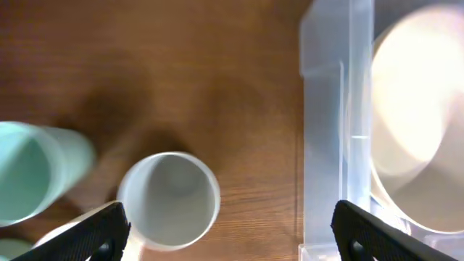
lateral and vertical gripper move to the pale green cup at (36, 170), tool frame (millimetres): left: 202 / down: 71
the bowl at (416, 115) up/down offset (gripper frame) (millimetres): down: 33
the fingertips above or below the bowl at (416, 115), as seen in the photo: below
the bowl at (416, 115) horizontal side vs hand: right
